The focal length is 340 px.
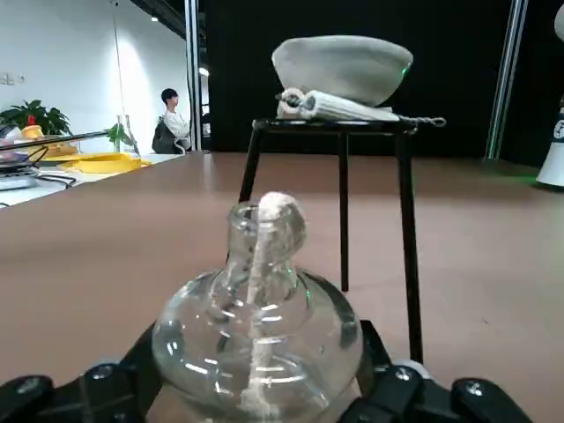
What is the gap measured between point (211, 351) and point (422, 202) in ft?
1.724

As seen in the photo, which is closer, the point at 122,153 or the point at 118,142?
the point at 122,153

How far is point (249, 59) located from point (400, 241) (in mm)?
1098

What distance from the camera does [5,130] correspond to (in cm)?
90.3

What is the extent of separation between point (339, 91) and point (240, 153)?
1204 mm

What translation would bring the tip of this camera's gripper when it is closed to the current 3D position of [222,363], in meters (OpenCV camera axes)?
(-0.011, -0.005, -0.051)

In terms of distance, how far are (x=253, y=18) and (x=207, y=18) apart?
16.8cm

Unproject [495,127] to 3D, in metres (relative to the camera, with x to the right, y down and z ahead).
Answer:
(0.793, -0.333, 1.267)

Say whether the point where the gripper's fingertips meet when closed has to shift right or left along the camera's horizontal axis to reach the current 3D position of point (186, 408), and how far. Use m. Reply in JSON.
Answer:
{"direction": "left", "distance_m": 0.023}

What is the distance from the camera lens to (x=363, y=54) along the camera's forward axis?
0.447ft

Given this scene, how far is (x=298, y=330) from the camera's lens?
0.365ft

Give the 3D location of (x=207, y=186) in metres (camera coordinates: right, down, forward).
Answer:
(-0.149, -0.059, 0.669)

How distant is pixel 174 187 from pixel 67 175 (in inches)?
12.25

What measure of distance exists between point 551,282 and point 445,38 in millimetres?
1187

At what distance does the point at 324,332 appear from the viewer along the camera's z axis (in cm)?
11.4

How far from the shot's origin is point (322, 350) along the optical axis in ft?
0.362

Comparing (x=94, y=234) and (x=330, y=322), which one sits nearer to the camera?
(x=330, y=322)

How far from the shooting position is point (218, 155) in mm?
1231

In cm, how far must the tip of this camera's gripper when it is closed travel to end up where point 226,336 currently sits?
4.9

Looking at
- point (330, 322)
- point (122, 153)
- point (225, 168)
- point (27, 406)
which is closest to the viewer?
point (27, 406)

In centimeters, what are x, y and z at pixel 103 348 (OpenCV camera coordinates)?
(-10.2, 7.5, 19.3)

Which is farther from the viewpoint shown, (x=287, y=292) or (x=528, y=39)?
(x=528, y=39)

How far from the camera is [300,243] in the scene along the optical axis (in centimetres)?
12.1

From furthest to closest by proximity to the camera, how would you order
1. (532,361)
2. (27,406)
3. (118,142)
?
1. (118,142)
2. (532,361)
3. (27,406)

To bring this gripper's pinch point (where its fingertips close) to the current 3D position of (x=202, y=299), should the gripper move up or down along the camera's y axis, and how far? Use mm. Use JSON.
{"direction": "up", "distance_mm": 22}

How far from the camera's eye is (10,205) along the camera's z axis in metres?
0.498

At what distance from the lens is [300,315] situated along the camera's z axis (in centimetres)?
11.5
